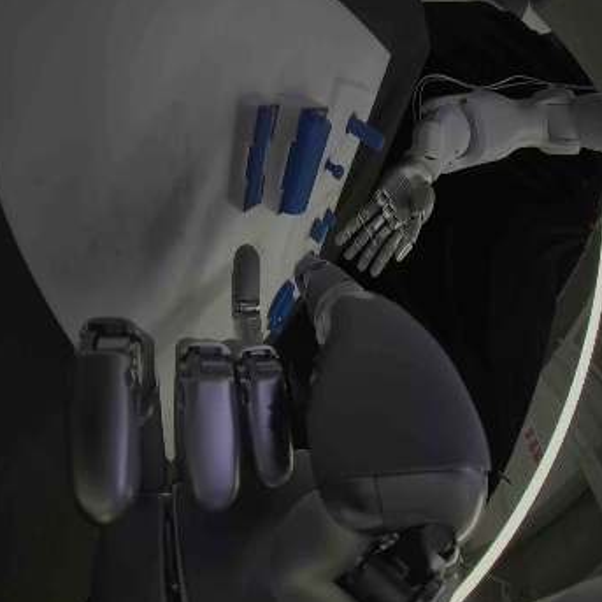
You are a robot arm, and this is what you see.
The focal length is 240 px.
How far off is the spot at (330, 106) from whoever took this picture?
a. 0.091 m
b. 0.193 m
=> b
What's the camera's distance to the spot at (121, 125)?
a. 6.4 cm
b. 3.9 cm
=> a
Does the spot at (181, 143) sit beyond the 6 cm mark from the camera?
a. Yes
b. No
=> a
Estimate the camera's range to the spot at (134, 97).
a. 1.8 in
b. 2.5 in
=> b
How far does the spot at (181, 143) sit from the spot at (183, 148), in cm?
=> 0.3 cm.
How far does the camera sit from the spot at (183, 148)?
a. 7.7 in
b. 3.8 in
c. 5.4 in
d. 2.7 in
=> b
